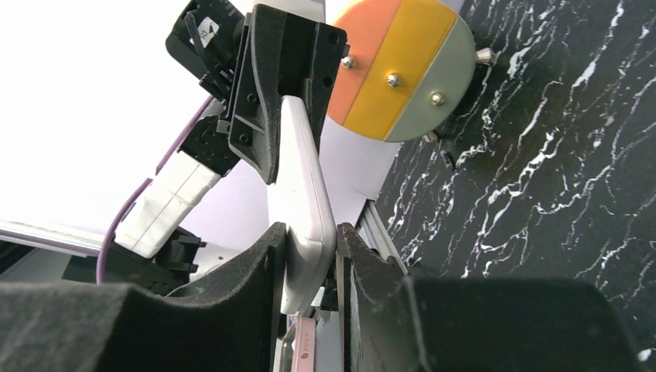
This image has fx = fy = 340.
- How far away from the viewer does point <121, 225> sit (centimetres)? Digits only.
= 40.8
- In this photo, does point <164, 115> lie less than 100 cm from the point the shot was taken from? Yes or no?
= yes
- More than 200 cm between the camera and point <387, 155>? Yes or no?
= no
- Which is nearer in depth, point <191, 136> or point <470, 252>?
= point <191, 136>
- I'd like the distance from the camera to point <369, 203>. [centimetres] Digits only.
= 83.6
